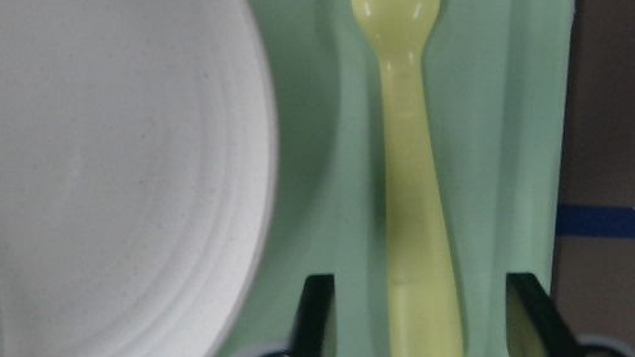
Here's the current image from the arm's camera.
(1) Would the gripper have to move left or right to meet the plate located at (93, 105)? Format: JSON
Solution: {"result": "left"}
(2) Approach-axis distance from fingertips to the plate located at (93, 105), please. I need it in mm. Format: JSON
Solution: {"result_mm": 27}
(3) In the wrist-mounted camera's picture, how far above or below the tool's aim does the plate located at (93, 105) appear? I need it in mm. Format: JSON Use signs: + is down.
Solution: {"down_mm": -52}
